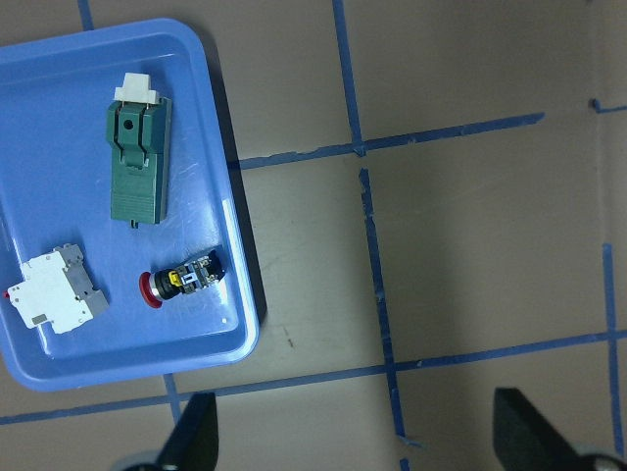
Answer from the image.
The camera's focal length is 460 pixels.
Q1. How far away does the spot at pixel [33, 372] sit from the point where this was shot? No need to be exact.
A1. 46 centimeters or so.

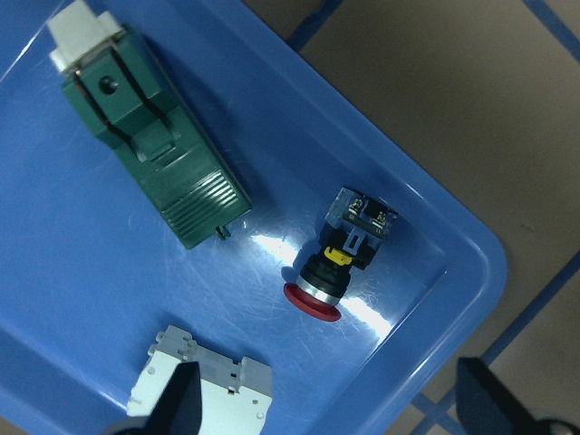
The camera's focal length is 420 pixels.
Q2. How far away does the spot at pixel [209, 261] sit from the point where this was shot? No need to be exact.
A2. 27 centimeters or so.

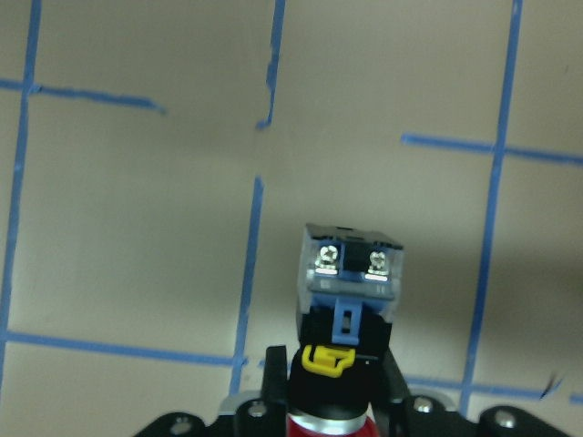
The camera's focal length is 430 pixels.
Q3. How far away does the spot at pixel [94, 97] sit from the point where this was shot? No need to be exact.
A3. 41 centimeters or so.

